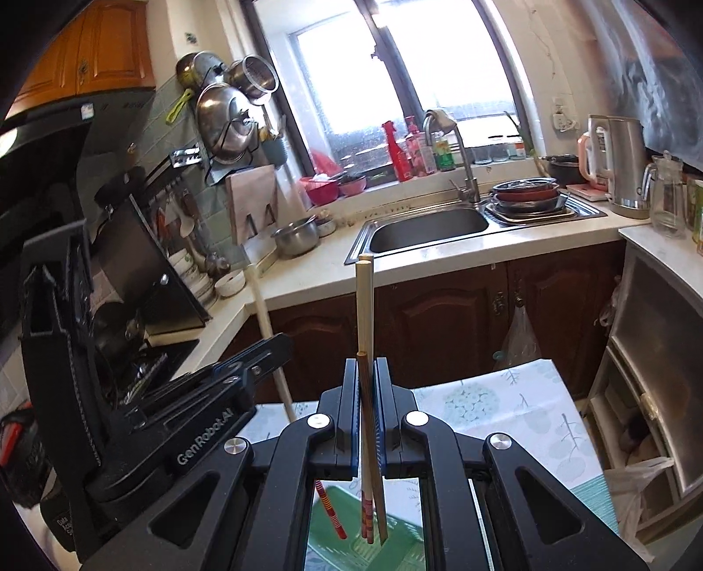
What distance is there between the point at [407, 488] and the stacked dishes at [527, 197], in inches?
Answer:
31.3 in
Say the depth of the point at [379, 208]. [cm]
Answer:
108.2 cm
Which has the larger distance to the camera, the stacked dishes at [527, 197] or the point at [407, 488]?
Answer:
the stacked dishes at [527, 197]
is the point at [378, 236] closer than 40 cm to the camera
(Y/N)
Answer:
N
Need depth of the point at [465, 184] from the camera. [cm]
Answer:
94.3 cm
